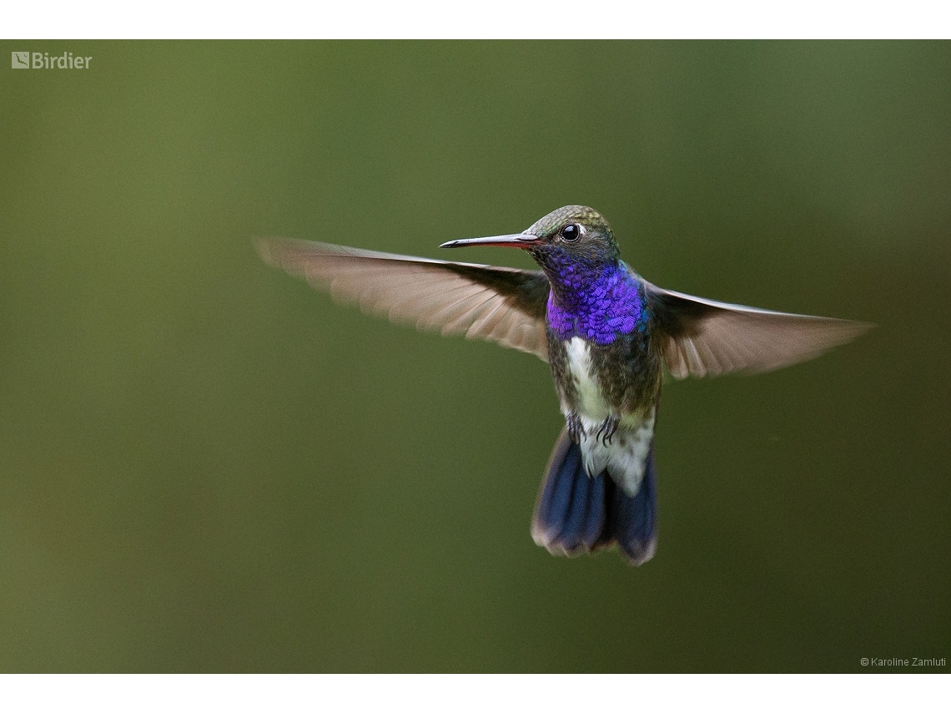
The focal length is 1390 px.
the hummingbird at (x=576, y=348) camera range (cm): 27.1
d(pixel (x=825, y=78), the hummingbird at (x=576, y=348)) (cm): 16.0
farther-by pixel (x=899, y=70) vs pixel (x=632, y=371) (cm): 10.9
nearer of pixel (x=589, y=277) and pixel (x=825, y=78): pixel (x=589, y=277)
